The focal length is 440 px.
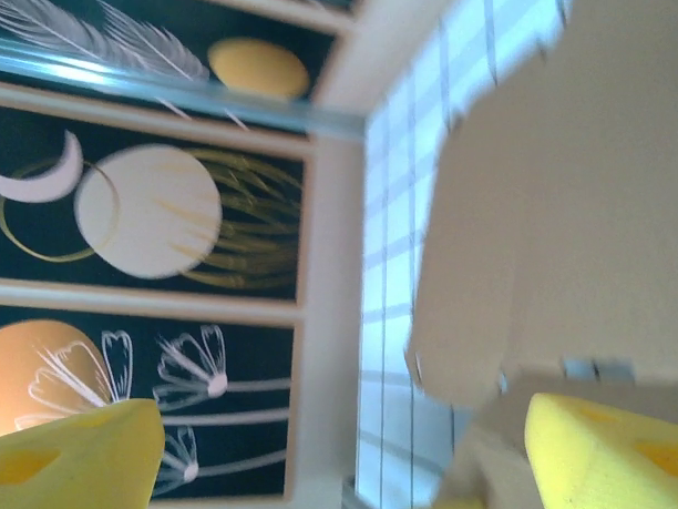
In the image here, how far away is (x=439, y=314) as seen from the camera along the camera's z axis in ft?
1.816

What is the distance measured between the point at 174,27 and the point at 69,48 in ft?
0.724

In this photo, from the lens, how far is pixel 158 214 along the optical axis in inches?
32.10

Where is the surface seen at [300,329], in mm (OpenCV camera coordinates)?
(-74, 145, 841)

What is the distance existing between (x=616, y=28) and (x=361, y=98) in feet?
1.922

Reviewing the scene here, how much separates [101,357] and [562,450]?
0.805m

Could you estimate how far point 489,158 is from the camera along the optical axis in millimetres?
488

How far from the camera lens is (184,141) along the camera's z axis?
0.859 m

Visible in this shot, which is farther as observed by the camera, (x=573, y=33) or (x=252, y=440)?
(x=252, y=440)

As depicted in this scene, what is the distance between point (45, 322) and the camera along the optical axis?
0.721 m

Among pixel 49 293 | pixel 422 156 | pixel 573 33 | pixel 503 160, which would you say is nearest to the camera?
pixel 573 33

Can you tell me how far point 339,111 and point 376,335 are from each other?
0.488m

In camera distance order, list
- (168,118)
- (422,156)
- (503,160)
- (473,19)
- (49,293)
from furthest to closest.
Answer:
(168,118) → (49,293) → (422,156) → (473,19) → (503,160)

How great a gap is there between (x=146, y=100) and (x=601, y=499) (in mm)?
952

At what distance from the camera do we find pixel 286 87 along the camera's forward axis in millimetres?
866

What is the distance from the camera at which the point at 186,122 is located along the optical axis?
86.7 centimetres

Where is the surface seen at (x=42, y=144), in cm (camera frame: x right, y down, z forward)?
(-53.6, -19.8, 77.9)

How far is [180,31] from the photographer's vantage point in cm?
72.9

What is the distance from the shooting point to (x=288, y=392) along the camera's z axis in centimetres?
81.0

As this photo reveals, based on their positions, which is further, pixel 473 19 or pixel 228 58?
pixel 228 58

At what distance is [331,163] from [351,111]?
0.119 m

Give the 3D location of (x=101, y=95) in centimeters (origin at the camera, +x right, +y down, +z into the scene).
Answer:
(-45.5, -30.3, 82.7)

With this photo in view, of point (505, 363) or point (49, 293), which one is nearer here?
point (505, 363)
